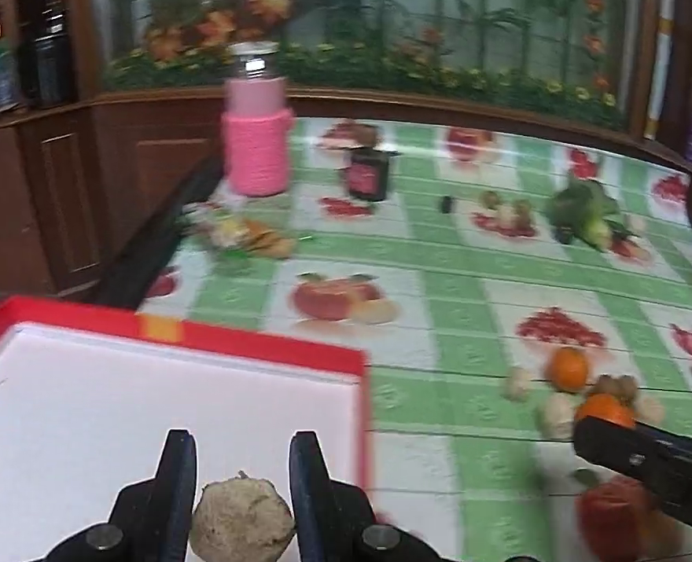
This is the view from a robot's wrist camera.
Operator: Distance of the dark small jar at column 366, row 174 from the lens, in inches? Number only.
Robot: 22.9
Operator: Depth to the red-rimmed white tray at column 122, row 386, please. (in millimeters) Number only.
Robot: 277
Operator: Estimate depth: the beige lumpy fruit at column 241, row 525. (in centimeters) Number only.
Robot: 10.0
